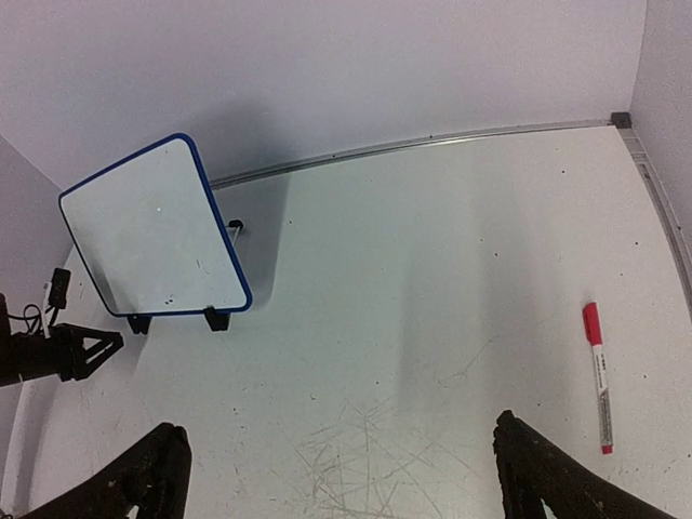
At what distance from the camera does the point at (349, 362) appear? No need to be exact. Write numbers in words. thirty-seven centimetres
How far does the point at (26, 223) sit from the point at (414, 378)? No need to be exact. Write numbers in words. eighty-nine centimetres
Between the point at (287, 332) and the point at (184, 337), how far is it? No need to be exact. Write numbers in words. sixteen centimetres
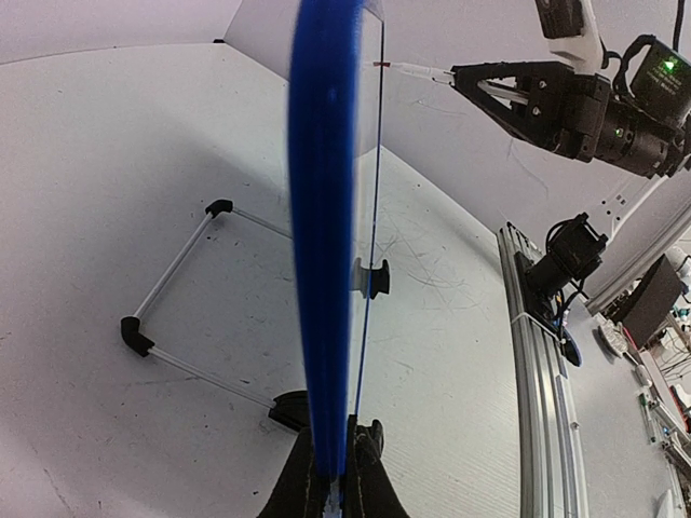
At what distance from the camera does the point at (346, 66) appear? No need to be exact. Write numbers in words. four centimetres
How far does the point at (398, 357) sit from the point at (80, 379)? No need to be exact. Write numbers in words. twenty-five centimetres
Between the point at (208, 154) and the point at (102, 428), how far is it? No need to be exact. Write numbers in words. twenty-nine centimetres
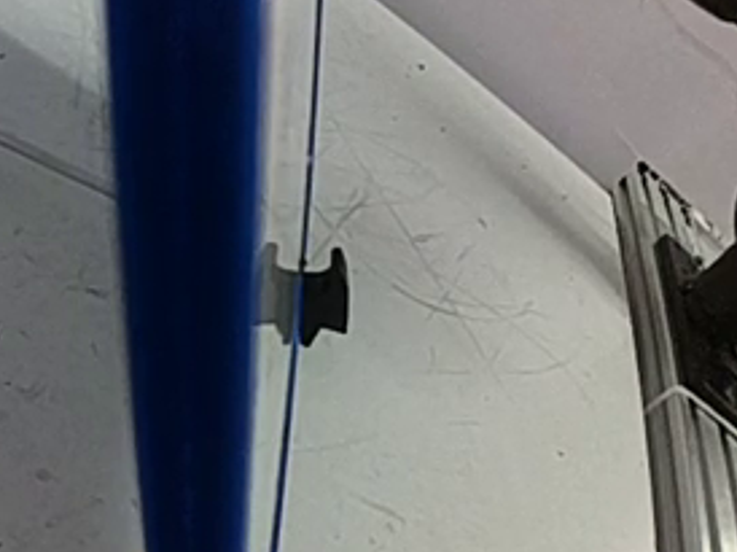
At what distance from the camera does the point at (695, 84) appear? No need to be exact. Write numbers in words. seventy-three centimetres
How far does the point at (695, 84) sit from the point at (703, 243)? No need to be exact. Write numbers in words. thirteen centimetres
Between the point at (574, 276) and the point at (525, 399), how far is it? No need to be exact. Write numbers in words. seventeen centimetres
